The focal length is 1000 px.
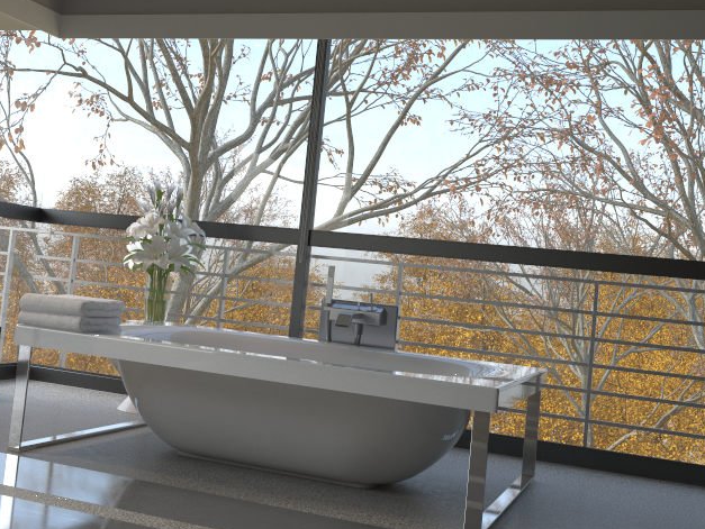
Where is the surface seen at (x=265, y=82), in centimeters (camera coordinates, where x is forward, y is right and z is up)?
(791, -69, 146)

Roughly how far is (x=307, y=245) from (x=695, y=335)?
15374 millimetres

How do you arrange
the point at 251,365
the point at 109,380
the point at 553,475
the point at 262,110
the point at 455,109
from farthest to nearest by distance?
the point at 262,110 > the point at 455,109 > the point at 109,380 > the point at 553,475 > the point at 251,365

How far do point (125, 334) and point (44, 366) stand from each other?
1902mm

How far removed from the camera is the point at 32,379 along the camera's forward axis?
618 centimetres

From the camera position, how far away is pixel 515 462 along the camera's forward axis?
5111 millimetres

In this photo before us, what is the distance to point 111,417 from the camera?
5.09 m

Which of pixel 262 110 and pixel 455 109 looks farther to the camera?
pixel 262 110

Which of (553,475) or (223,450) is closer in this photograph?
(223,450)

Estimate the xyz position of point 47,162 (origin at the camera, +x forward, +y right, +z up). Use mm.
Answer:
(8867, -2772, 927)

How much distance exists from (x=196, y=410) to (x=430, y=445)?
938mm

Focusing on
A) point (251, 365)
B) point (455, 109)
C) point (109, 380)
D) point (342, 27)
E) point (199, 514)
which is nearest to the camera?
point (199, 514)

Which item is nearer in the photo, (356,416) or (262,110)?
(356,416)

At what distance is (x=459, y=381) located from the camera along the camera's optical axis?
3.52 meters

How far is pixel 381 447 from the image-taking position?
3.85 meters

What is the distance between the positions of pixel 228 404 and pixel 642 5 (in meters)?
2.97

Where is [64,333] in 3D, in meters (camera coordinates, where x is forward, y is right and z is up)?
(3.92, -1.15, -0.27)

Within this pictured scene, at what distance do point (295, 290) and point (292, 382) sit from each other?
2060 mm

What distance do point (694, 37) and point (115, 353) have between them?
325 cm

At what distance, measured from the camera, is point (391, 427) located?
3.80 meters

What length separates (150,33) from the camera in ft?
19.7

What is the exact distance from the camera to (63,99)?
8.85 m

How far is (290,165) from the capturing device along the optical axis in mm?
7635
